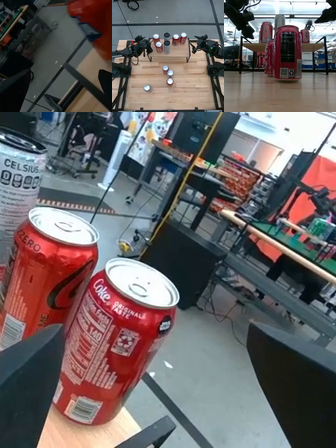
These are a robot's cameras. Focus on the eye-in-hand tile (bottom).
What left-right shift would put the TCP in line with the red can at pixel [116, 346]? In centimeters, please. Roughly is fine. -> That's 2 cm left.
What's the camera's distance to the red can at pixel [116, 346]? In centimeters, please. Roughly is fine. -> Close to 19 cm.
